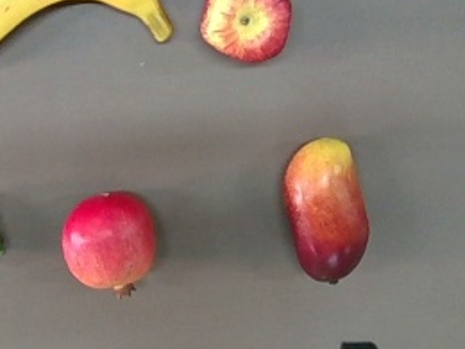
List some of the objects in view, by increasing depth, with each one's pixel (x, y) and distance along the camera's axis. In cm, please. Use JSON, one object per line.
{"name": "red apple", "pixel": [108, 240], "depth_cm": 55.1}
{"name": "red apple", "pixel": [324, 201], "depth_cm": 55.2}

